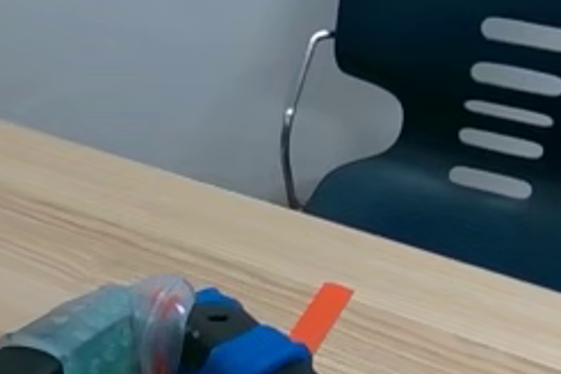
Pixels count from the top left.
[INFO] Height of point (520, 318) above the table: 0.0 cm
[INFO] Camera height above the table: 36.4 cm
